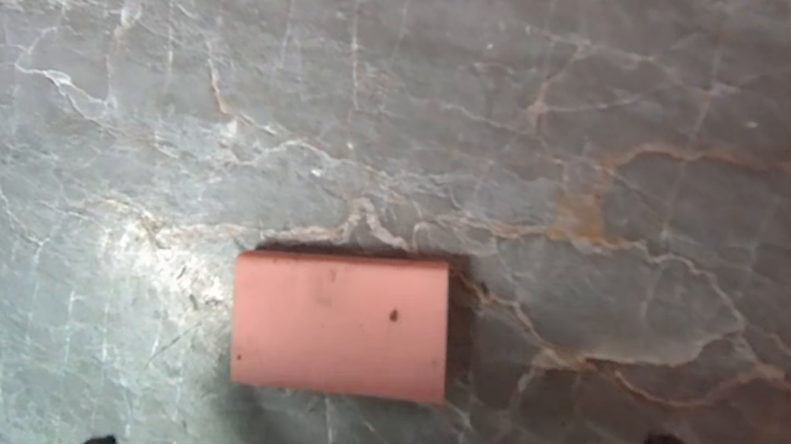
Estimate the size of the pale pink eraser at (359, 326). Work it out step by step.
Physical size: about 4.3 cm
Edges: (233, 319), (446, 332)
Size in pixels = sqrt((446 - 233)^2 + (332 - 319)^2) = 213 px
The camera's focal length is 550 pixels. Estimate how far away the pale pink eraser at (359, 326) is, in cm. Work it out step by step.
Distance from the camera = focal length * physical size / size in pixels = 550 * 4.3 / 213 = 11.1 cm
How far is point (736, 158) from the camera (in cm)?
11.0
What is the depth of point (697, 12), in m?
0.112
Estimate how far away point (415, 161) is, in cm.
11.8
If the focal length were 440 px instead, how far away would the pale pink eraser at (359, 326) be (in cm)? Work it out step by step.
Distance from the camera = focal length * physical size / size in pixels = 440 * 4.3 / 213 = 8.9 cm
